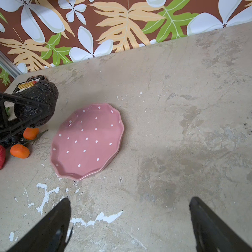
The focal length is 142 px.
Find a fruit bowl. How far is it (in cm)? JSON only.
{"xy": [87, 142], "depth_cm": 35.1}
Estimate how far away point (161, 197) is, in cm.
24.9
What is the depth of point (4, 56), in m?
0.710
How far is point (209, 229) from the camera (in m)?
0.068
